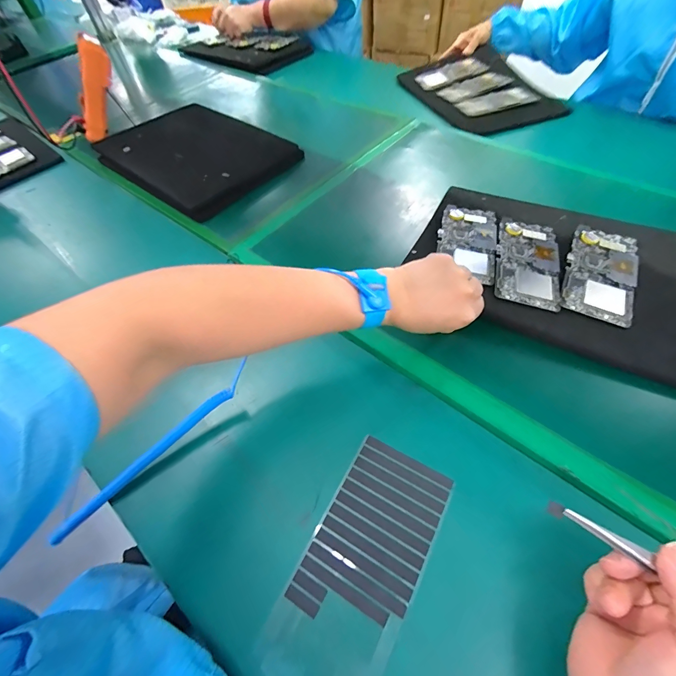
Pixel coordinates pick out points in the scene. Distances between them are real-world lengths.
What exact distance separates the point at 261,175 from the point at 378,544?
0.58m

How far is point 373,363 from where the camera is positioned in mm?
401

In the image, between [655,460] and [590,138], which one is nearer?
[655,460]

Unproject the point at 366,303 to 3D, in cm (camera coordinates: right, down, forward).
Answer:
(2.6, -3.0, 30.1)

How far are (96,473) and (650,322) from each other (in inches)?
23.95

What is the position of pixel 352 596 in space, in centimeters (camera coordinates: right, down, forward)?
(1.2, 21.5, 27.8)

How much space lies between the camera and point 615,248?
1.395 ft

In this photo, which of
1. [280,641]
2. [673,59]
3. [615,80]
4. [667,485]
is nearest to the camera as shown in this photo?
[280,641]

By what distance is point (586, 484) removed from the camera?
11.56 inches

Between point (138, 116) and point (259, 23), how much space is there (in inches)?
18.34

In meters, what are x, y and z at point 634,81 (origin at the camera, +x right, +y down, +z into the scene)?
(0.568, -0.492, 0.646)

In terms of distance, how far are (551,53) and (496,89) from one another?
0.845 ft

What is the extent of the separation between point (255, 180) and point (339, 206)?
15.9cm

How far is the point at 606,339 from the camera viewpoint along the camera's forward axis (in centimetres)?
36.4

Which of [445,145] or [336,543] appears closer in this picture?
[336,543]

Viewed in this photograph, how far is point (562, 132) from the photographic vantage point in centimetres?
69.6

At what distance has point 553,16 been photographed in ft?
2.59

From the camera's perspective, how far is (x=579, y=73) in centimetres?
88.6

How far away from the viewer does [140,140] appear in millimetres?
678

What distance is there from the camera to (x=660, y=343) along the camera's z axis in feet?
1.16

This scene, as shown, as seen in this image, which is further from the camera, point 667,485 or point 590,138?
point 590,138

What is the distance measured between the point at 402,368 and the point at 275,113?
1052 millimetres

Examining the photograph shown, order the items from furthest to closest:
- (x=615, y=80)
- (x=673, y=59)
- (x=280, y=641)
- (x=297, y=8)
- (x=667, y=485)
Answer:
(x=297, y=8) → (x=615, y=80) → (x=673, y=59) → (x=667, y=485) → (x=280, y=641)
